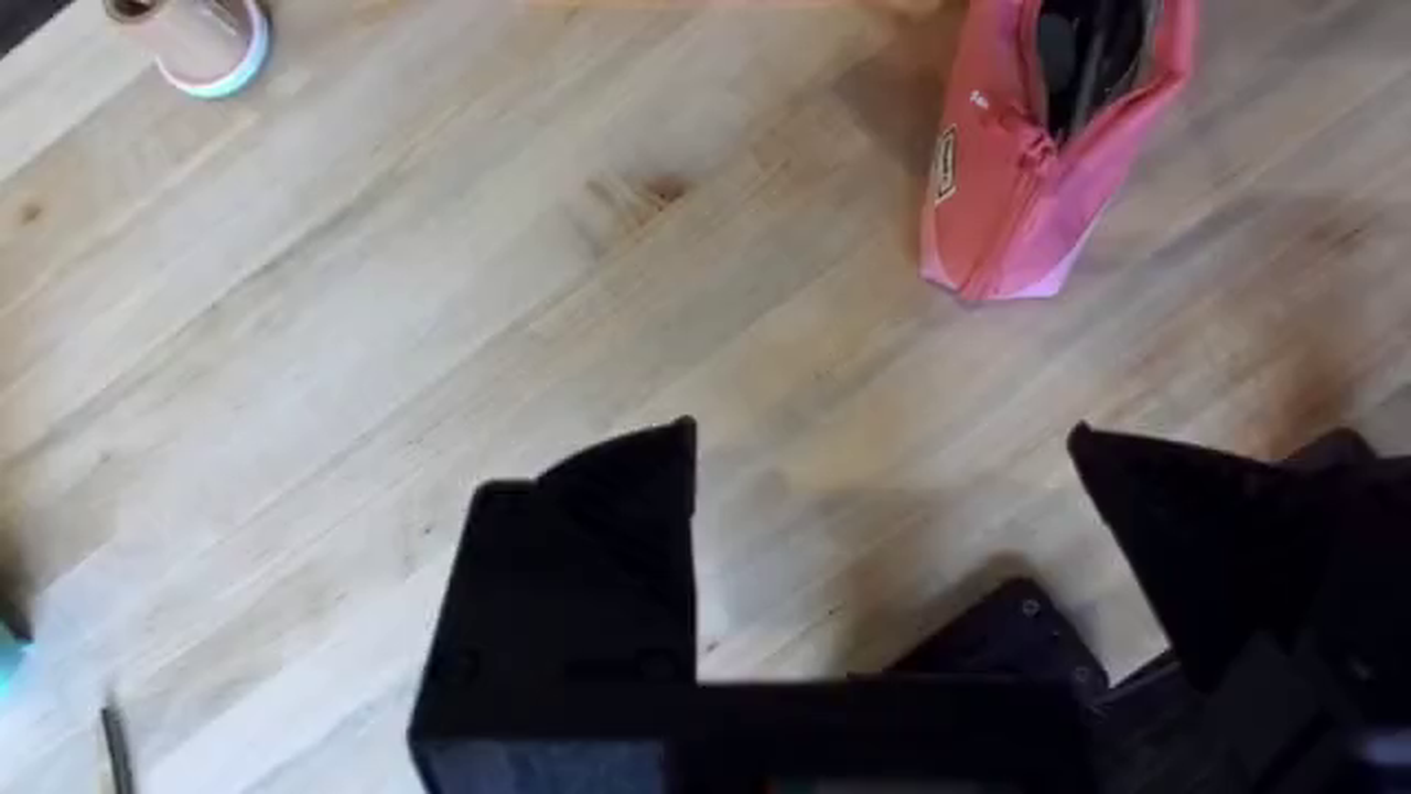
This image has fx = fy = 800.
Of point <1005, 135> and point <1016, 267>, point <1005, 135> is higher.
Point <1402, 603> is 12.8 inches above the table.
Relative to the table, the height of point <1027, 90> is 3.1 inches.
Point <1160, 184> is 0.0 inches above the table.
